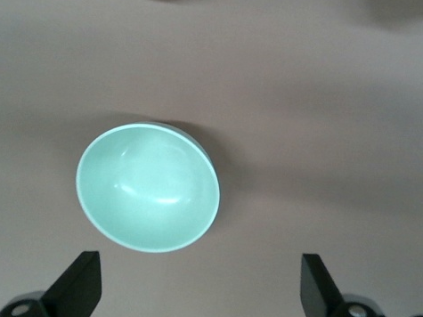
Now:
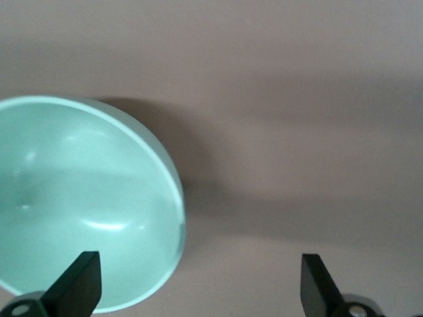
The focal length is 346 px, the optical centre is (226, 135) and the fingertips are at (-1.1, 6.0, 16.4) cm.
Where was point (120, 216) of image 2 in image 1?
[175, 194]
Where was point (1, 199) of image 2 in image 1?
[105, 182]
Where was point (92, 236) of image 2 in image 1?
[156, 206]
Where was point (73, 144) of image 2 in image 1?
[150, 147]
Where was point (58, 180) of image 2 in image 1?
[139, 169]
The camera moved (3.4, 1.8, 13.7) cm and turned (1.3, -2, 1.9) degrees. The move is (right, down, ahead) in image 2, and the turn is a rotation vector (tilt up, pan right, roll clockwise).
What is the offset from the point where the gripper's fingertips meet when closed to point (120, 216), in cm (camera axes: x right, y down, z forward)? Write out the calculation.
Match in image 1: (175, 194)
Lens distortion: small
Without the rotation = (175, 194) rotated by (-1.3, 2, -1.9) degrees = (189, 203)
Parallax in x = 189 − 120 = 69 px
Pixels from centre = 189 − 226 = -37 px
Depth = (focal length × move right − pixels from centre × move ahead) ÷ parallax = (346 × 3.4 − (-37) × 13.7) ÷ 69 = (1176.4 − (-506.9)) ÷ 69 = 1683.3 ÷ 69 = 24.4 cm
Right of the camera = (x − centre x) × depth ÷ focal length = (120 − 226) × 24.4 ÷ 346 = -7.5 cm
Down from the camera = (y − centre y) × depth ÷ focal length = (216 − 135) × 24.4 ÷ 346 = 5.7 cm
From the fingertips = (right, down, depth) − fingertips = (-7.5, 5.7, 24.4) − (-1.1, 6.0, 16.4) = (-6.4, -0.3, 8.0) cm
Between the fingers? no
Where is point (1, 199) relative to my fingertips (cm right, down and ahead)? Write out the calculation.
Match in image 1: (105, 182)
Lens distortion: small
Without the rotation = (105, 182) rotated by (-1.3, 2, -1.9) degrees = (120, 193)
Parallax in x = 120 − 1 = 119 px
Pixels from centre = 120 − 226 = -106 px
Depth = (focal length × move right − pixels from centre × move ahead) ÷ parallax = (346 × 3.4 − (-106) × 13.7) ÷ 119 = (1176.4 − (-1452.2)) ÷ 119 = 2628.6 ÷ 119 = 22.1 cm
Right of the camera ≈ -14.6 cm
Down from the camera ≈ 4.1 cm
From the fingertips = (right, down, depth) − fingertips = (-14.6, 4.1, 22.1) − (-1.1, 6.0, 16.4) = (-13.5, -1.9, 5.7) cm
Between the fingers? no
